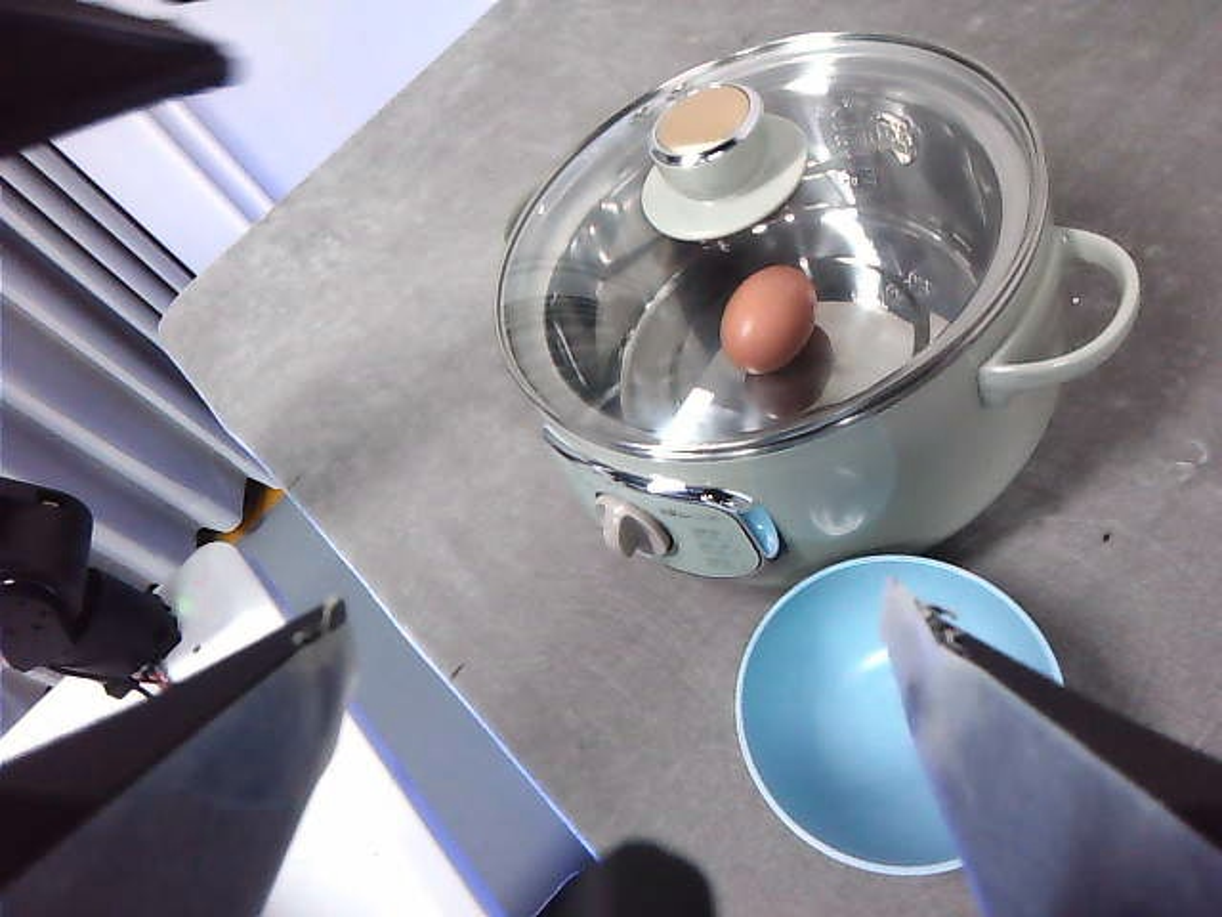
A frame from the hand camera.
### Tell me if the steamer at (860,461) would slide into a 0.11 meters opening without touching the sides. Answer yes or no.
no

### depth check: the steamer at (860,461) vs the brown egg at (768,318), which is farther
the brown egg

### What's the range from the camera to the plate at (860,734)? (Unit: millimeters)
365 millimeters

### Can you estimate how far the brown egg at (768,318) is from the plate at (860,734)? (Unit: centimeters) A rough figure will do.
19 centimeters

